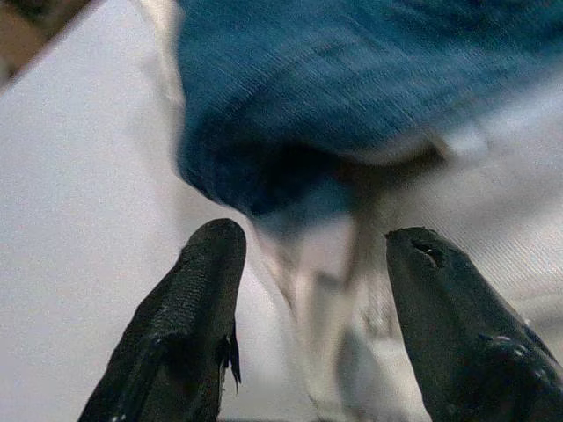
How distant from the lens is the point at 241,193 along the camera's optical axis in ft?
0.391

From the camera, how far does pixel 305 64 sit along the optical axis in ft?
0.272

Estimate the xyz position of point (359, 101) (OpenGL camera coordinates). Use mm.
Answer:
(17, 24, -80)

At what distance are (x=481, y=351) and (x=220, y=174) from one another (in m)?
0.081

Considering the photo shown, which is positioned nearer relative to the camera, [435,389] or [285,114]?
[435,389]

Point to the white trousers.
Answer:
(493, 219)

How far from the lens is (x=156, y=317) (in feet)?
0.200

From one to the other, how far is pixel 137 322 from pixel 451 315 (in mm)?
58

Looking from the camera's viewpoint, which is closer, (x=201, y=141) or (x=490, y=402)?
(x=490, y=402)

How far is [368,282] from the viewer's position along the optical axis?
0.121 meters

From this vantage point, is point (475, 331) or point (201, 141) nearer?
point (475, 331)

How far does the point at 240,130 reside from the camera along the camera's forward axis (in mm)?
94

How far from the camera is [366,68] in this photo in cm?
8.2

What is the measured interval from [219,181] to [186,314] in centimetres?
5.6

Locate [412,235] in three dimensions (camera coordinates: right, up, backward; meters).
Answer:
(0.027, -0.005, -0.077)

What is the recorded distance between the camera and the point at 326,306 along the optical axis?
13.3cm

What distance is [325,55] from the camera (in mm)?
83
